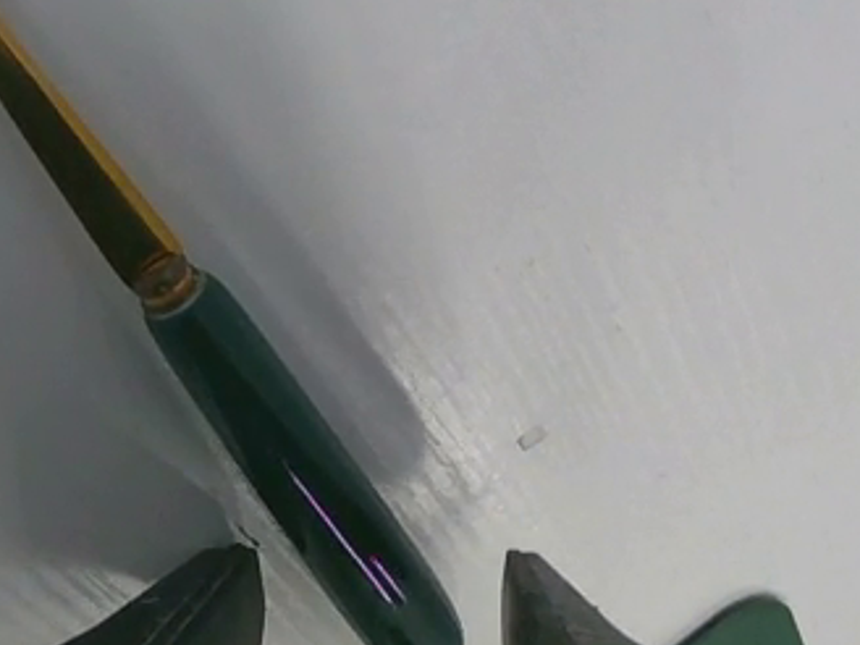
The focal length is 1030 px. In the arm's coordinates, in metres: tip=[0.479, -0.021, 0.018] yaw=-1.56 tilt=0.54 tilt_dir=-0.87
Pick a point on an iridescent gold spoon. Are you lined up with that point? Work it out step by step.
Iridescent gold spoon: pixel (308, 481)
Going straight down, the gripper lands at: (373, 564)
Offset right in the picture ≈ -0.009 m
Offset up in the picture ≈ 0.017 m
Picture right, in the arm's axes = (cos(yaw), sin(yaw)) = (cos(-1.56), sin(-1.56)) = (0.011, -1.000)
Picture up, in the arm's axes = (-sin(yaw), cos(yaw)) = (1.000, 0.011)
Move = offset right × picture right + offset up × picture up = -0.009 × (0.011, -1.000) + 0.017 × (1.000, 0.011) = (0.017, 0.009) m
New position = tip + move = (0.479, -0.021) + (0.017, 0.009) = (0.496, -0.012) m
Length of the move = √(0.017² + 0.009²) = 0.019 m
Lined up (within 0.02 m)? 0.019 < 0.02, so yes
